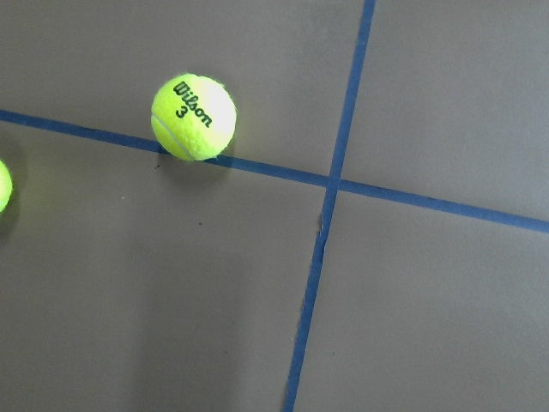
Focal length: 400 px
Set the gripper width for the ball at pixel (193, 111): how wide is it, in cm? 6.6cm.
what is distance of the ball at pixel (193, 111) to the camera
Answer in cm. 29.8cm.
